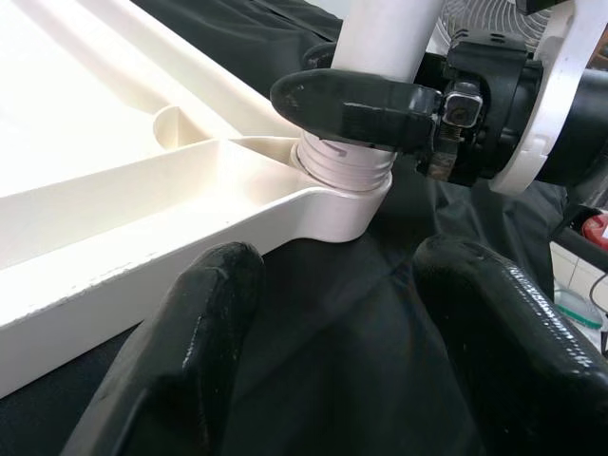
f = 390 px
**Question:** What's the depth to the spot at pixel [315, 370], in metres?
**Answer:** 0.146 m

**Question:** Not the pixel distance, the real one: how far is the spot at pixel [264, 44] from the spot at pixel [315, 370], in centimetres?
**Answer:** 31.1 cm

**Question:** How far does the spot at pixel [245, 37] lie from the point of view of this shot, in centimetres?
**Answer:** 36.0 cm

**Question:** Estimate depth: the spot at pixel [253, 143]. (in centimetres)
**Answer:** 18.8 cm

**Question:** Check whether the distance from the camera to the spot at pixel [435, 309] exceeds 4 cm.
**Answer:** yes

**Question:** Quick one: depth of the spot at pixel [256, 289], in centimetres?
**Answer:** 9.2 cm

